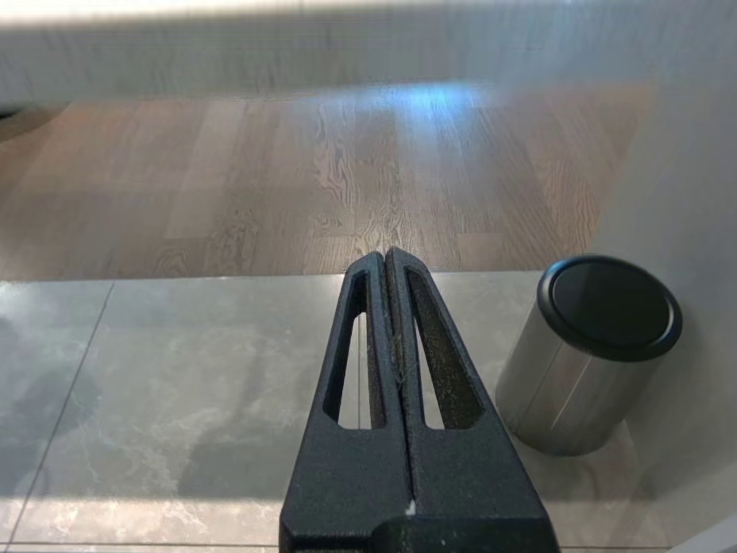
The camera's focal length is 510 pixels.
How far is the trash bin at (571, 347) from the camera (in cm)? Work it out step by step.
True size ≈ 18.6 cm
Edge pixels: (527, 317), (638, 393)
Size in the image = √((638 - 527)² + (393 - 317)²) = 135 px
Depth = focal length · true size / size in the image = 510 · 18.6 / 135 = 70.3 cm
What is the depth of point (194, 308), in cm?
107.2
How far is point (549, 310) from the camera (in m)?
0.696
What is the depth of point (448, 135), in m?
1.424
